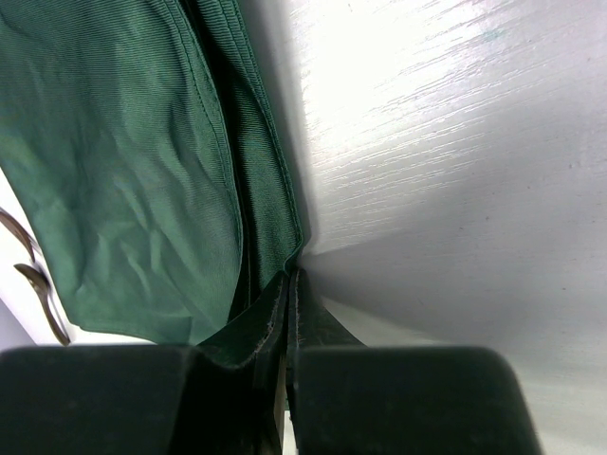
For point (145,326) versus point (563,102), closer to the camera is point (563,102).
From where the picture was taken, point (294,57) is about 105 mm away.
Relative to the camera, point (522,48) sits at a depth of 75 mm.
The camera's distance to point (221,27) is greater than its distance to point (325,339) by 28 mm.
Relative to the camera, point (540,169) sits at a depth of 84 mm.
